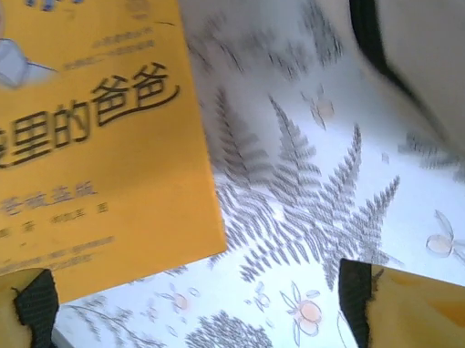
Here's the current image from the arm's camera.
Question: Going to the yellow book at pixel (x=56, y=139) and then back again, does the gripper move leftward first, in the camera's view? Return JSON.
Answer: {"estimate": "yes"}

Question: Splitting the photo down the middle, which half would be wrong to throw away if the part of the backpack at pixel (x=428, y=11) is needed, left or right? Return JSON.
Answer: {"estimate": "right"}

